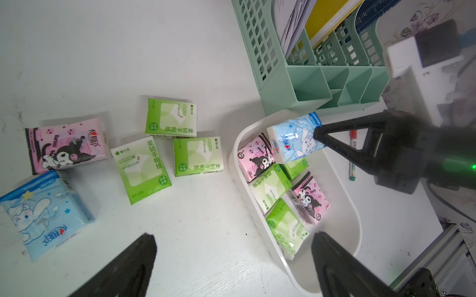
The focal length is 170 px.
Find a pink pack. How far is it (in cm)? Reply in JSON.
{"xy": [67, 145], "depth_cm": 20.4}
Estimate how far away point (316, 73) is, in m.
0.315
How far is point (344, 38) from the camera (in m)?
0.412
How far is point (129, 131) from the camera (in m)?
0.257
